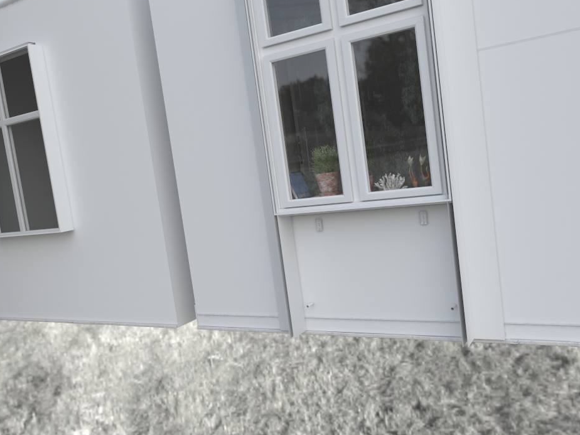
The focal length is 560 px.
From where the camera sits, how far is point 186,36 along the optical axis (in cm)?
379

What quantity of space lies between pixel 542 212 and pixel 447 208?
0.48 metres

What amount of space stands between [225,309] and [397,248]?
1.38 metres

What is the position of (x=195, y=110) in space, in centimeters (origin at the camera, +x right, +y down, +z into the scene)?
(-65, -74, 384)

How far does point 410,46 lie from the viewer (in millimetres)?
2942

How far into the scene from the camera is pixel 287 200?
343cm

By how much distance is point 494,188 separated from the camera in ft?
9.67

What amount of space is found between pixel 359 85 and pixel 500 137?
2.64 feet

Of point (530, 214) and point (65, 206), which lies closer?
point (530, 214)

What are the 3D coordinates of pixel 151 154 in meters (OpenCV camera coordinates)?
(-1.02, -0.46, 4.11)

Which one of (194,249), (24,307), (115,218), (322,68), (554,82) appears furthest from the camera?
(24,307)

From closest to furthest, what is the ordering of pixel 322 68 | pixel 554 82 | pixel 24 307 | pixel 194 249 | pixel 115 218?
pixel 554 82 < pixel 322 68 < pixel 194 249 < pixel 115 218 < pixel 24 307

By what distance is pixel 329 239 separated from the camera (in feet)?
11.4

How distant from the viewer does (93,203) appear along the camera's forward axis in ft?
14.7

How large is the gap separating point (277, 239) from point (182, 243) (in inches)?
45.2

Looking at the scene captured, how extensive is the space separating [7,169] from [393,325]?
15.8 feet

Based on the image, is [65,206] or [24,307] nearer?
[65,206]

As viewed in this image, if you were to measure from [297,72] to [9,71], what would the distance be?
441cm

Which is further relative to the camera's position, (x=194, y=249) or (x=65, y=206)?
(x=65, y=206)

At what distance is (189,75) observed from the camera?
382cm

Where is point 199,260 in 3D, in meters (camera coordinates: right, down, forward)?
(-0.65, 0.31, 4.03)

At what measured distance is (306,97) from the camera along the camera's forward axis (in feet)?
10.8

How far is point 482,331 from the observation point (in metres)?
3.06
